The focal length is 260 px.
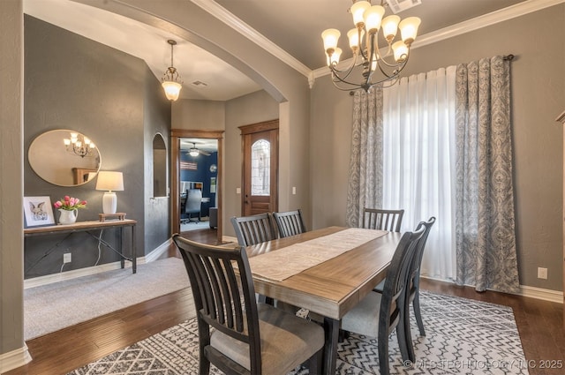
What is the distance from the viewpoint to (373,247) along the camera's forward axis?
1.93 meters

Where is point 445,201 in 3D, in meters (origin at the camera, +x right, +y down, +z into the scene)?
(1.95, 0.17, 3.13)

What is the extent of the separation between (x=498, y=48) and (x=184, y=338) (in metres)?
4.23

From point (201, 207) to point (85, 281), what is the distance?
6171mm

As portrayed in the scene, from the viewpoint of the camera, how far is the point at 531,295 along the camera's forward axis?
272 cm

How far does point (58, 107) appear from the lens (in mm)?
3195

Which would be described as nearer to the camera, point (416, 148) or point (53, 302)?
point (53, 302)

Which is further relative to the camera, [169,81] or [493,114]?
[169,81]

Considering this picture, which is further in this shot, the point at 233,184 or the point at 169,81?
the point at 233,184

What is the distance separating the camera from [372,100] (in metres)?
3.63

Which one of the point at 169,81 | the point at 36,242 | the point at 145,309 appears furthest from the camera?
the point at 169,81

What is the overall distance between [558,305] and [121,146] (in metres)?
5.42

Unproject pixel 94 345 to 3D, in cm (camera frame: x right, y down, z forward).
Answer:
(-137, 115, 191)

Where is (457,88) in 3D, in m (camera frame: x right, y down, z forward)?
(2.02, -1.14, 3.02)

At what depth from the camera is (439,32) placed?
3.20m

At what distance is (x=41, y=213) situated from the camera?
2.95m

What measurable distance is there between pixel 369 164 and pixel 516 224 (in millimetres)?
1701

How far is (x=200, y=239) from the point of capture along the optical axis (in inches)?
224

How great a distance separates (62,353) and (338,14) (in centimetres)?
391

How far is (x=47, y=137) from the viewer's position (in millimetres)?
3102

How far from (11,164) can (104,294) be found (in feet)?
5.65

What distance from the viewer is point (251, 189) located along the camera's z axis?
5.23m

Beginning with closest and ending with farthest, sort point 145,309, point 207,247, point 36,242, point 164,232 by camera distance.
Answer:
point 207,247 < point 145,309 < point 36,242 < point 164,232
